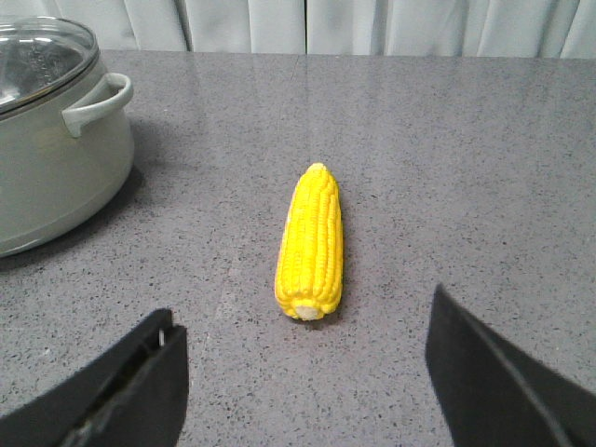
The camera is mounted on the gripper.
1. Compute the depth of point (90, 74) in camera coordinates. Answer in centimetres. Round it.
39 cm.
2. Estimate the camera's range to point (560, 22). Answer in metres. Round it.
0.68 m, roughly.
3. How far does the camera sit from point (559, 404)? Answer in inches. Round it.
Estimated at 3 in.
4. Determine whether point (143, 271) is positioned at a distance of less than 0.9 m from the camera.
yep
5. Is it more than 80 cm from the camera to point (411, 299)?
nope
